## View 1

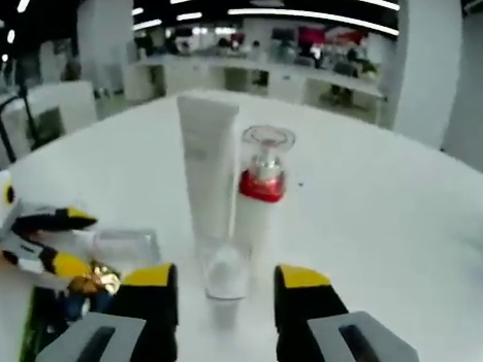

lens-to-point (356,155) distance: 548 mm
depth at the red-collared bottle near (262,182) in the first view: 169 mm
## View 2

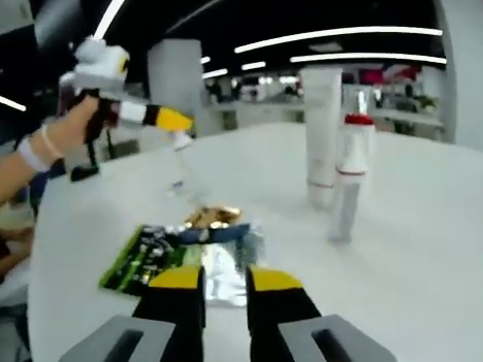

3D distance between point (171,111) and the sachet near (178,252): 171 mm
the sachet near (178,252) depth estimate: 218 mm
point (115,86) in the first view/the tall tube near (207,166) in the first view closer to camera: the tall tube near (207,166) in the first view
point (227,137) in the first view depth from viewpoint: 160 mm
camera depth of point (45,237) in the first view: 235 mm
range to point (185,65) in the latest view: 3865 mm
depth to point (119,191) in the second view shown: 403 mm
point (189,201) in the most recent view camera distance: 351 mm
